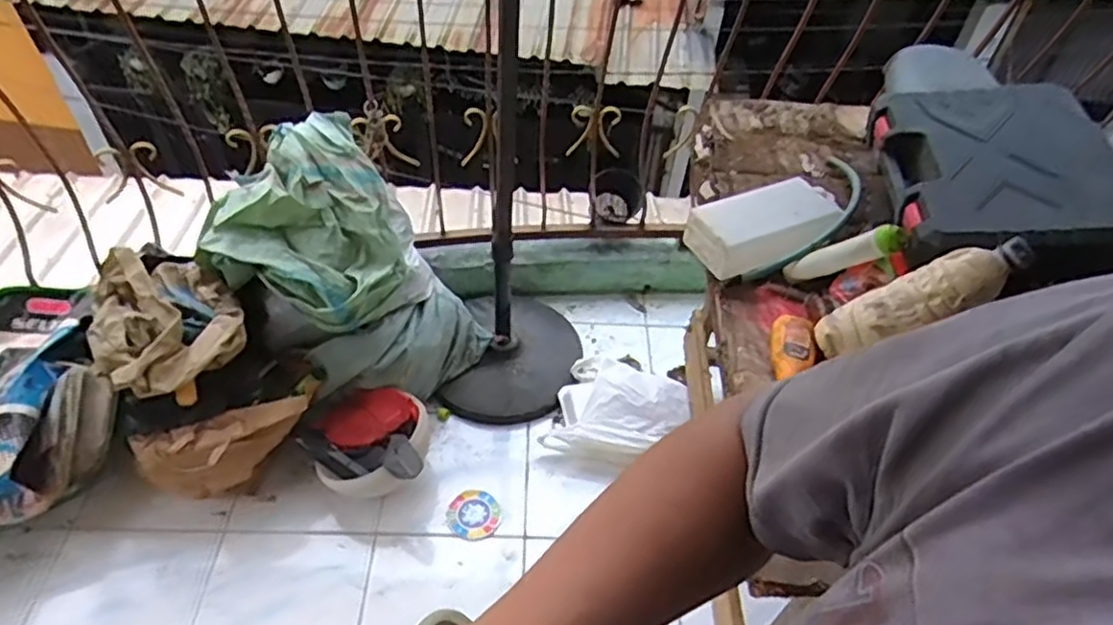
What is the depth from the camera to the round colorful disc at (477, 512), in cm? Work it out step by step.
Opposite edges: (446, 515), (501, 515)
Real span across the view ≈ 11.4 cm
Span in pixels = 501 - 446 = 55 px
Focal length ≈ 710 px
Distance = focal length * real span / span in pixels = 710 * 11.4 / 55 = 147.2 cm
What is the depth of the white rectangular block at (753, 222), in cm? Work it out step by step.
Opposite edges: (689, 250), (838, 205)
Real span across the view ≈ 21.2 cm
Span in pixels = sqrt((838 - 689)^2 + (250 - 205)^2) = 156 px
Distance = focal length * real span / span in pixels = 710 * 21.2 / 156 = 96.5 cm
